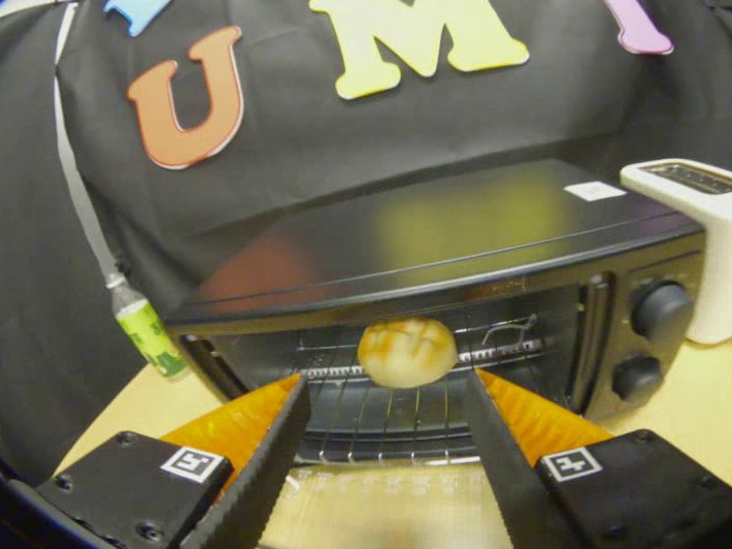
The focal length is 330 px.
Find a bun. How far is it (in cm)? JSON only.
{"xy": [407, 351], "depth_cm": 21.2}
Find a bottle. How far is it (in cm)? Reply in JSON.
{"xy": [144, 327], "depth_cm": 35.4}
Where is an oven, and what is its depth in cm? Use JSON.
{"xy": [443, 276], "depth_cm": 13.7}
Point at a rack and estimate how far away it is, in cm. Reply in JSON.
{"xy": [381, 415], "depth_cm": 25.0}
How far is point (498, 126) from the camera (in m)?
0.522
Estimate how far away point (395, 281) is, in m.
0.144
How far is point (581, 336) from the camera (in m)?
0.146
